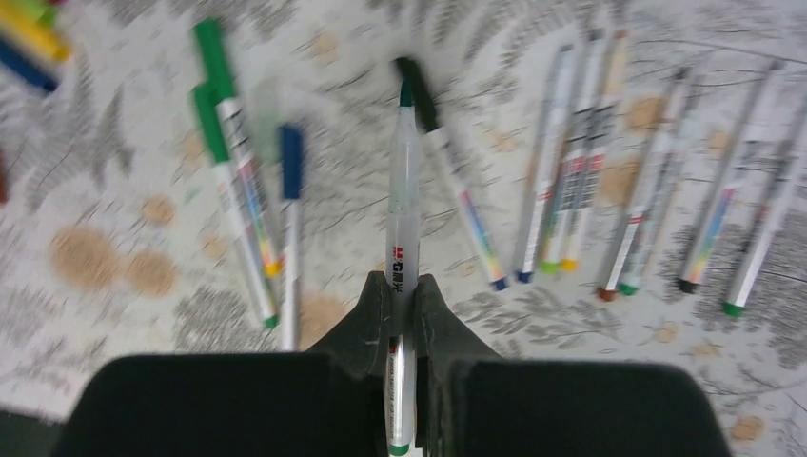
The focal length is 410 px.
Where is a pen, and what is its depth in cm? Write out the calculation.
Location: (732, 171)
Endpoints: (684, 291), (778, 61)
Size in pixels = √((778 - 684)² + (291 - 61)²) = 248 px
Real size ≈ 13.5 cm
Distance = focal length · real size / size in pixels = 410 · 13.5 / 248 = 22.3 cm
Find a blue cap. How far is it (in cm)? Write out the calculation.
Location: (289, 133)
Endpoints: (290, 125), (295, 198)
Size in pixels = √((295 - 290)² + (198 - 125)²) = 73 px
Real size ≈ 3.9 cm
Distance = focal length · real size / size in pixels = 410 · 3.9 / 73 = 21.9 cm
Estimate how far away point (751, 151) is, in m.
0.227
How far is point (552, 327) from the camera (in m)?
0.255
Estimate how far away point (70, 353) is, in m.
0.258
